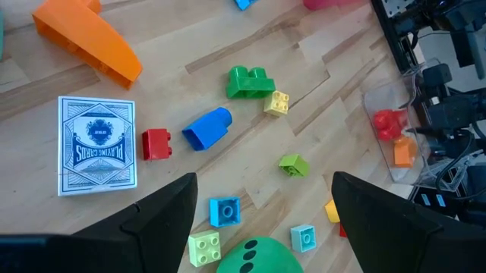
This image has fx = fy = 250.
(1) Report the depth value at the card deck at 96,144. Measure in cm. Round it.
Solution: 23cm
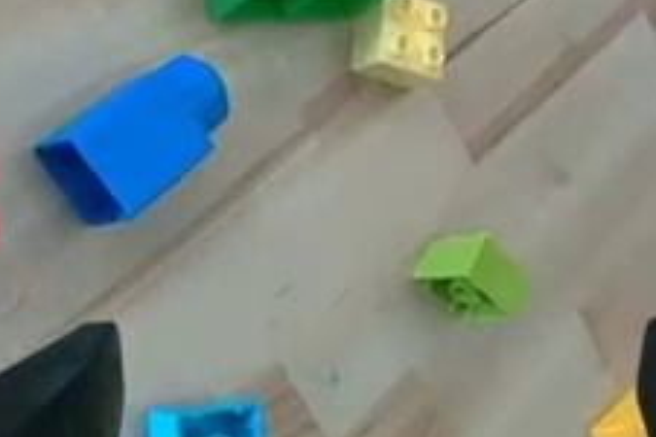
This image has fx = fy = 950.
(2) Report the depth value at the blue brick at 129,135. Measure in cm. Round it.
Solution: 28cm
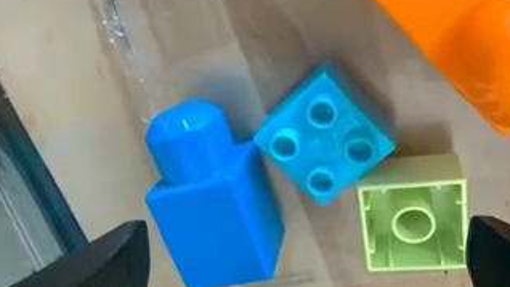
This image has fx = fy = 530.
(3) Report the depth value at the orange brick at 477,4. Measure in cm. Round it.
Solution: 12cm
